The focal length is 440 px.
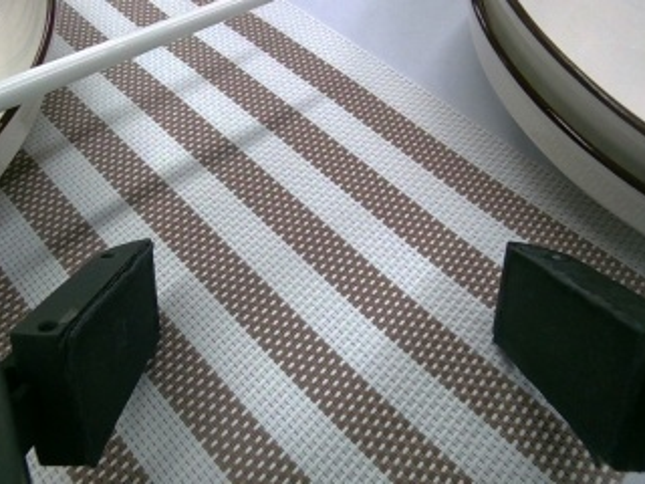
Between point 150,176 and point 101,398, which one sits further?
point 150,176

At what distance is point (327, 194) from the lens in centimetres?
12.0

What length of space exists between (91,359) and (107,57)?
0.214 feet

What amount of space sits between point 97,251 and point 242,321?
41mm

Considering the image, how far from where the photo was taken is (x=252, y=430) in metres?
0.089

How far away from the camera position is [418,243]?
0.375ft

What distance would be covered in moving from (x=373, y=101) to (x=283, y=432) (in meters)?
0.099

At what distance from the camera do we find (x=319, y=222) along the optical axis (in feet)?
0.377

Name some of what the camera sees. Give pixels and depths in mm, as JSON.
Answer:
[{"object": "striped placemat", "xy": [315, 232], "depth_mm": 113}]

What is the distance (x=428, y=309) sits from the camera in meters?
0.106

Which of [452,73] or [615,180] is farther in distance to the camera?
[452,73]

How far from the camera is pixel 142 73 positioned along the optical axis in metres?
0.137

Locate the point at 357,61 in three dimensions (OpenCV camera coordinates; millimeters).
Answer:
(11, -60, 147)

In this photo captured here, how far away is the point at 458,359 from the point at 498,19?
8.0cm

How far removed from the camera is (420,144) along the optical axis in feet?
0.429

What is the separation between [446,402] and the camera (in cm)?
9.6

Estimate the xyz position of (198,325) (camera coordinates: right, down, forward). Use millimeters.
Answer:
(-29, 19, 99)
